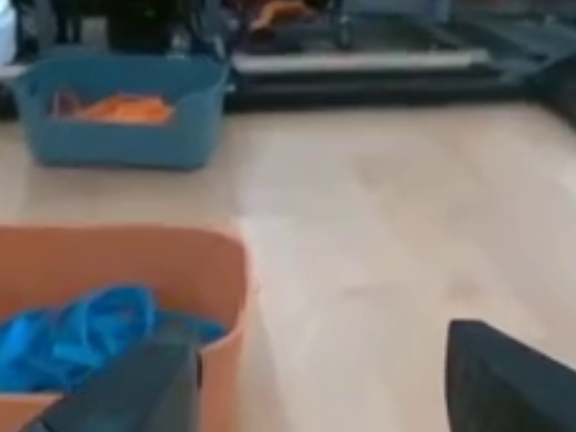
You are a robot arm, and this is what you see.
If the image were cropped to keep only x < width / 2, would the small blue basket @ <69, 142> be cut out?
No
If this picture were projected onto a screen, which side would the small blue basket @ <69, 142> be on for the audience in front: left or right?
Left
